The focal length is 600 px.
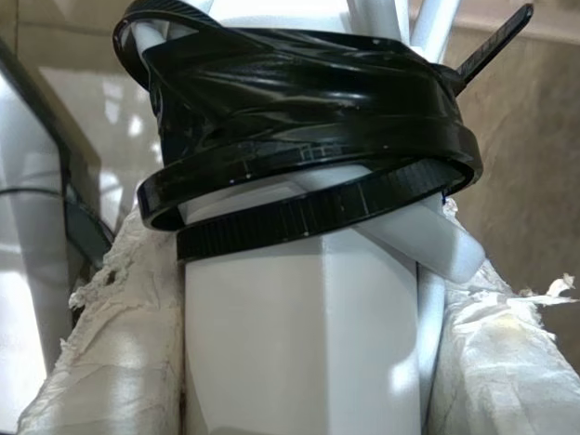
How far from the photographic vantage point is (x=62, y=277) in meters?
0.623

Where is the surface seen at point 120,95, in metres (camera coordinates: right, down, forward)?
(-0.226, -0.162, 0.794)

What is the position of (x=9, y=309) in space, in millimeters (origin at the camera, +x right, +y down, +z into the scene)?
(-290, 95, 600)

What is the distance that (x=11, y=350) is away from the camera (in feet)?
2.003

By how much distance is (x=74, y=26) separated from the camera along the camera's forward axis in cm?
76.4

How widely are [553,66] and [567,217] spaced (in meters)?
0.153

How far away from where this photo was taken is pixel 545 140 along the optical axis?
0.614 m

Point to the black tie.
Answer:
(299, 135)

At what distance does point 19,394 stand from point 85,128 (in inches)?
14.13

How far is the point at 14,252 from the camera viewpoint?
1.927ft

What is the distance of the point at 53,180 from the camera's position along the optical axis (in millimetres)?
594

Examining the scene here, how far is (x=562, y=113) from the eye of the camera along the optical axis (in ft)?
1.943

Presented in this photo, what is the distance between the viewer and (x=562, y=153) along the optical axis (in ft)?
1.922
